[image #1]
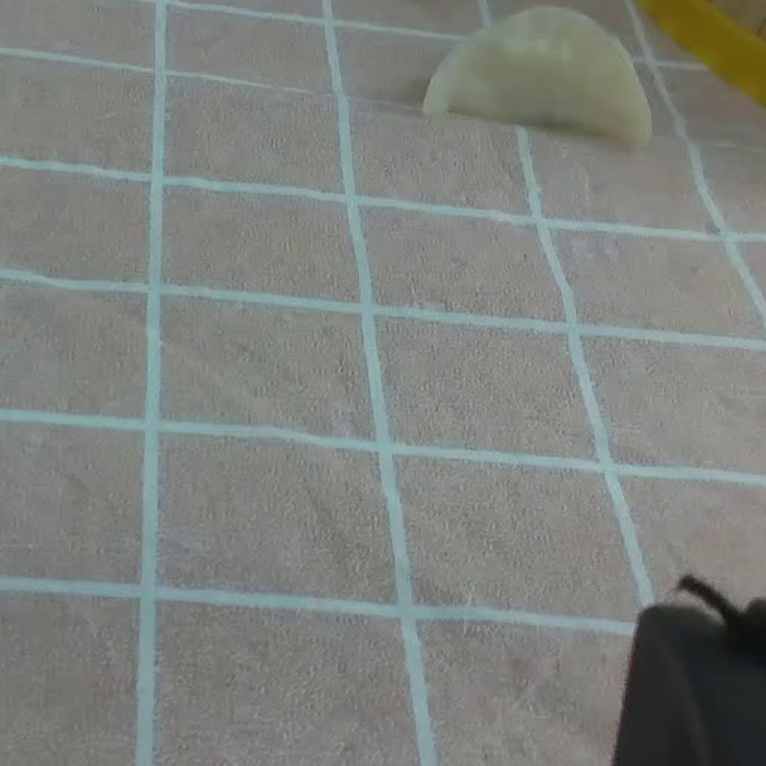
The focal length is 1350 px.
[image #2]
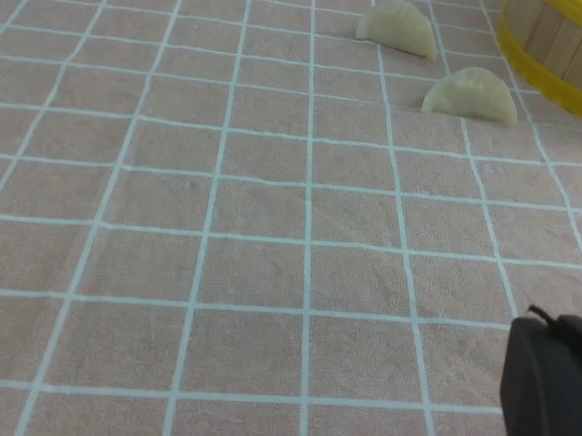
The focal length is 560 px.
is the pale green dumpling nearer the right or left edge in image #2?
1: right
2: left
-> 1
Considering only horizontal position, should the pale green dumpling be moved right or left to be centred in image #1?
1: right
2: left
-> 2
